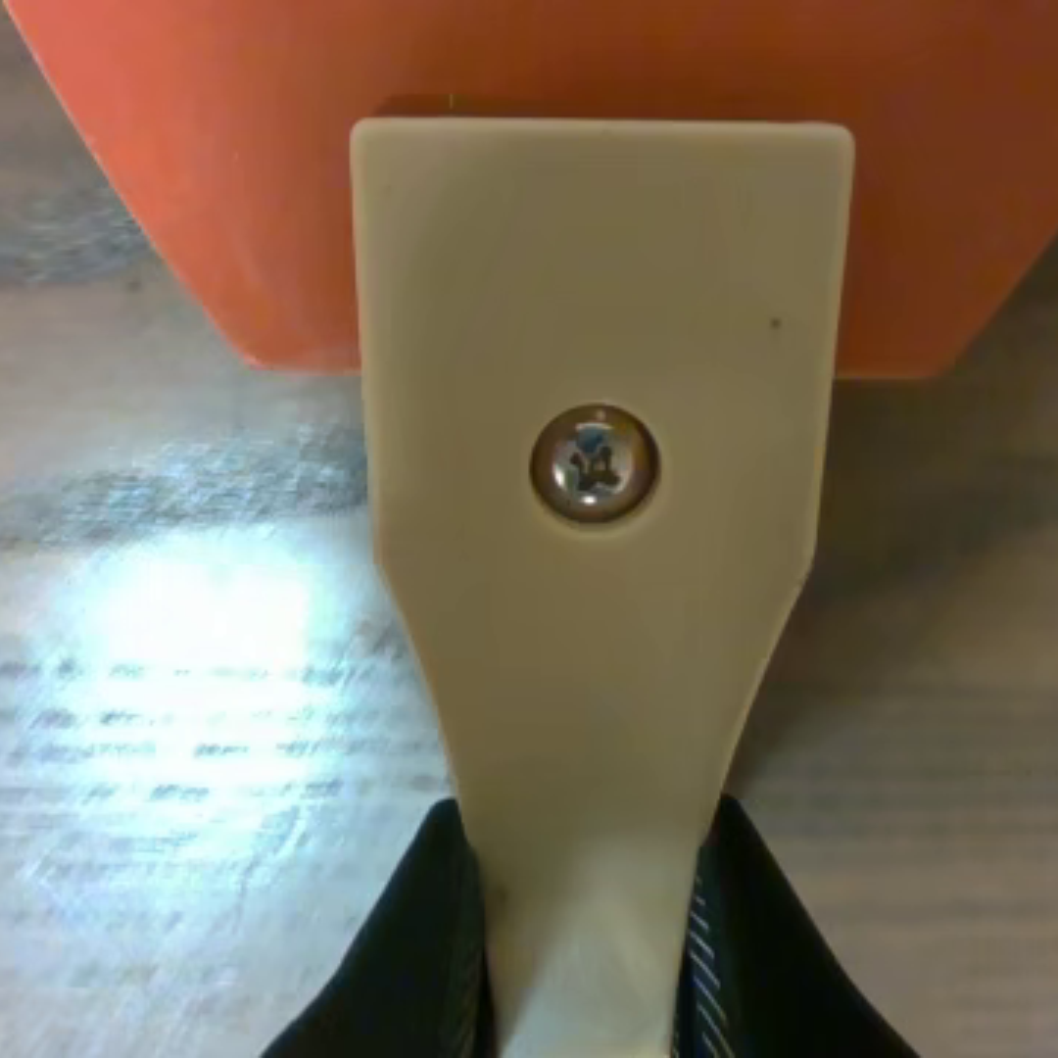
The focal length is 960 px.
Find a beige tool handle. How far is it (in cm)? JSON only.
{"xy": [601, 260], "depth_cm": 6.2}
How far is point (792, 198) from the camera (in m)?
0.061
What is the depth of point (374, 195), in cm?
6.1
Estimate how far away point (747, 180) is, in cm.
6.1
